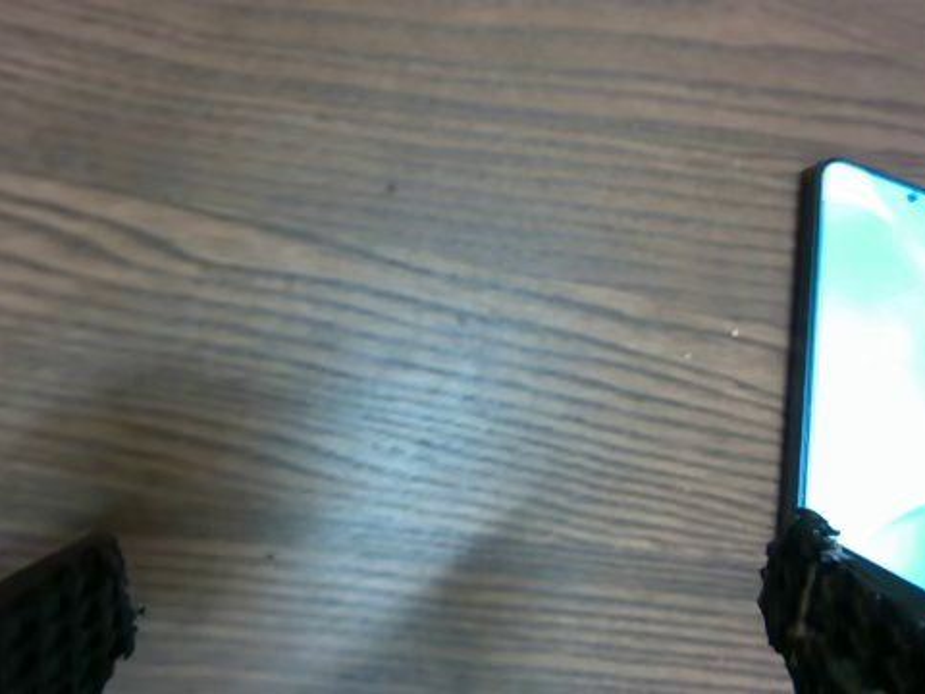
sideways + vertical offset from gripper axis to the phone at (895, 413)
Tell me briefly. It's 5.7 in to the right and 1.2 in down.
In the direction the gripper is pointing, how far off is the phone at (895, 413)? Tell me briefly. 3.7 in.
